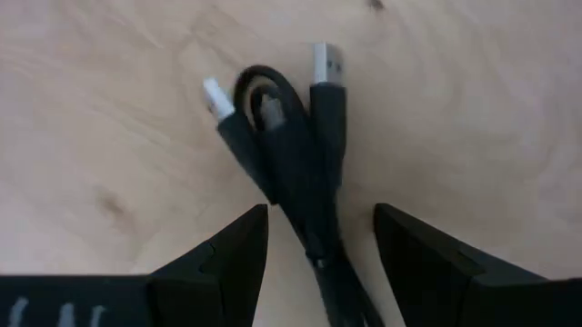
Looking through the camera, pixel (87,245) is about 131mm away.
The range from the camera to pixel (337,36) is 96mm.
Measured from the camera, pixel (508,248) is 102mm away.
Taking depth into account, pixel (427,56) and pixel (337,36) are 29mm apart.
